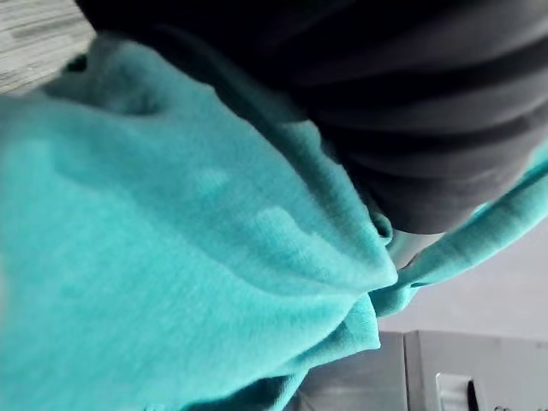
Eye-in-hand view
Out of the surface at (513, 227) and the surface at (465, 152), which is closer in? For the surface at (513, 227) versus the surface at (465, 152), closer to the camera is the surface at (465, 152).
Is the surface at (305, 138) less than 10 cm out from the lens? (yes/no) Yes.
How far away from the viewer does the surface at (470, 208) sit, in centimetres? The camera depth at the surface at (470, 208) is 6.7 cm.
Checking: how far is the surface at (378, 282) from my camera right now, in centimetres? Relative to the camera, the surface at (378, 282) sits at a depth of 7.1 cm.
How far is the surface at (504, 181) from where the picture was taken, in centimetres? In camera coordinates, the surface at (504, 181) has a depth of 6.1 cm.
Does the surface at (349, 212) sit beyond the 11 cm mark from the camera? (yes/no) No.
